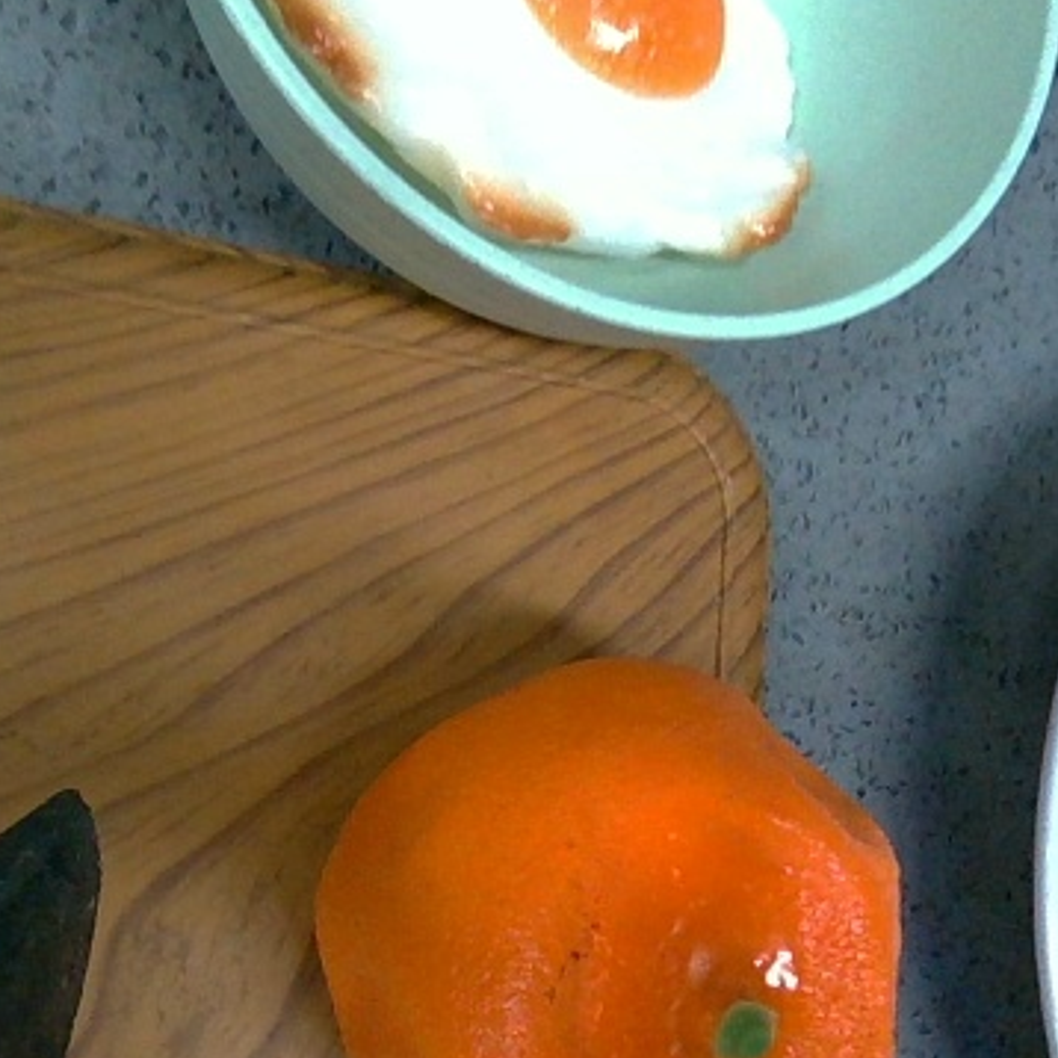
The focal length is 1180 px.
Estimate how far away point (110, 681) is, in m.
0.157
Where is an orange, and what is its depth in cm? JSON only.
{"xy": [607, 917], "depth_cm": 12.2}
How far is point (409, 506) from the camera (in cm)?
17.5
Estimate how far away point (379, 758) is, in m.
0.171
